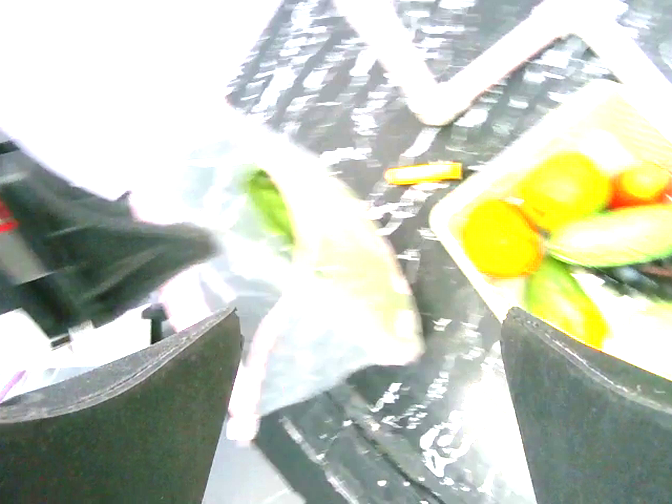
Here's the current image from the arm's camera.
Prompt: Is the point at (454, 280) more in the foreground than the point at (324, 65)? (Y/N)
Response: Y

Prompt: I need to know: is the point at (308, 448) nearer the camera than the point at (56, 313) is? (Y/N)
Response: N

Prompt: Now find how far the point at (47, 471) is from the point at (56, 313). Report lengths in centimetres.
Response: 20.6 cm

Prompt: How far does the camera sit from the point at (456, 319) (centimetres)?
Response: 50.4 cm

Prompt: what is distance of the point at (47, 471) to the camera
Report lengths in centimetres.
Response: 6.5 cm

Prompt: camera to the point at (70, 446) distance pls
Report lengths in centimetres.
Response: 6.9 cm

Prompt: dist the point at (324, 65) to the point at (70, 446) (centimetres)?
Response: 64.8 cm

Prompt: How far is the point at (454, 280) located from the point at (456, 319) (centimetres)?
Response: 4.4 cm

